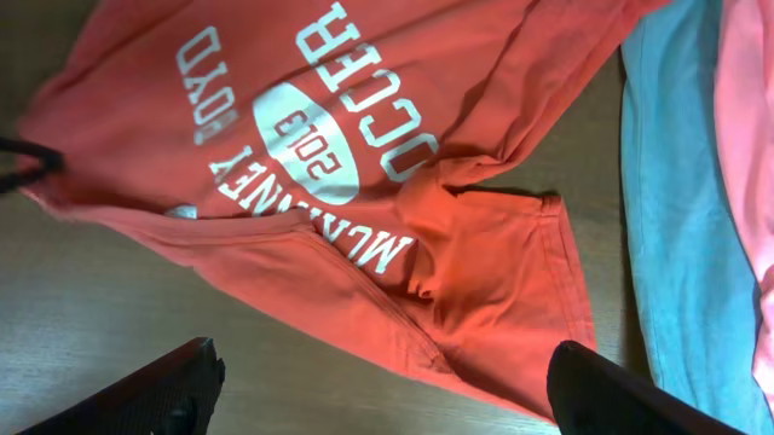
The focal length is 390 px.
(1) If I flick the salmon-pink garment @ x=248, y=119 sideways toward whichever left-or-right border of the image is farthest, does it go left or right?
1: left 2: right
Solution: 2: right
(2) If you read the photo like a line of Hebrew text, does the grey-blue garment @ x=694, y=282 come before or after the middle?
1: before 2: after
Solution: 1: before
